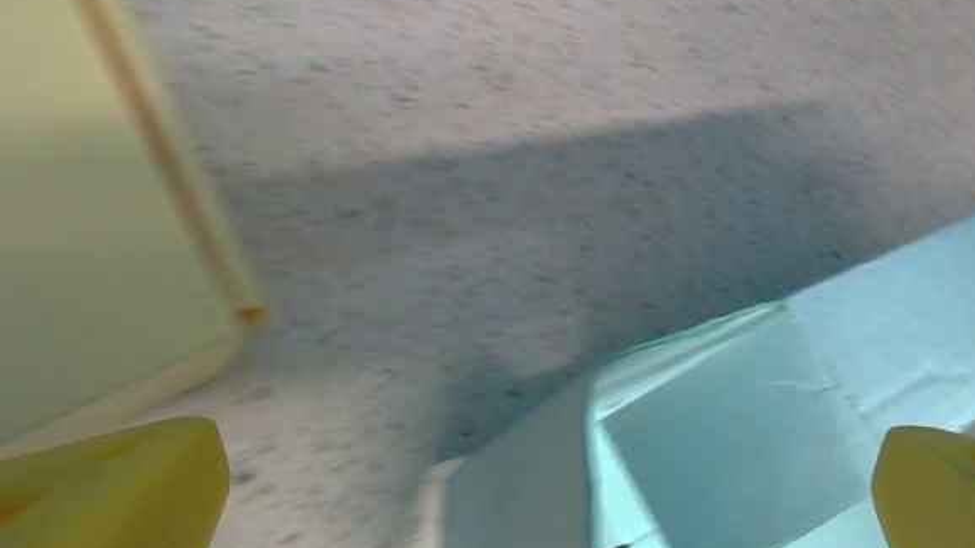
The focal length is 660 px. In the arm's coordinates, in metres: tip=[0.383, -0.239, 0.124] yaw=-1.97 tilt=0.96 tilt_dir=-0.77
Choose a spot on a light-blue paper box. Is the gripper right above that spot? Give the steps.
Light-blue paper box: at (687, 486)
Where the gripper would land: (367, 472)
Gap right in the picture ≈ 0.038 m
Gap up in the picture ≈ -0.003 m
Picture right, in the arm's axes = (cos(yaw), sin(yaw)) = (cos(-1.97), sin(-1.97)) = (-0.389, -0.921)
Picture up, in the arm's axes = (-sin(yaw), cos(yaw)) = (0.921, -0.389)
Move = gap right × picture right + gap up × picture up = 0.038 × (-0.389, -0.921) + (-0.003) × (0.921, -0.389) = (-0.018, -0.034) m
New position = tip + move = (0.383, -0.239) + (-0.018, -0.034) = (0.365, -0.273) m
Length of the move = √((-0.018)² + (-0.034)²) = 0.038 m
Lined up (within 0.02 m)? 0.038 ≥ 0.02, so no
